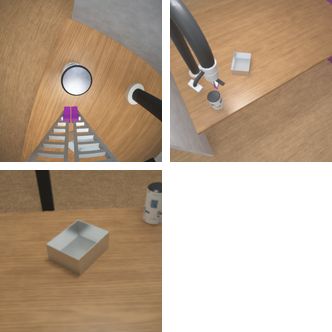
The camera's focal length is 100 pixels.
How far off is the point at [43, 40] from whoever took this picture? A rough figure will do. The estimated depth of the point at [43, 40] from the camera is 40 in.
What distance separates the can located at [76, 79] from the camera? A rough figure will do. The estimated depth of the can located at [76, 79] from the camera is 8 in.
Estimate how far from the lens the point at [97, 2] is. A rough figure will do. The point at [97, 2] is at a depth of 10 in.
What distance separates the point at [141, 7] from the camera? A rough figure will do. Looking through the camera, the point at [141, 7] is about 7 in away.
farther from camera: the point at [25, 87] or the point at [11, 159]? Of the two, the point at [25, 87] and the point at [11, 159], the farther is the point at [11, 159].
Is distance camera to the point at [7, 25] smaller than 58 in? yes
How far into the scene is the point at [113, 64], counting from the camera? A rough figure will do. The distance between the lens and the point at [113, 64] is 13 in.
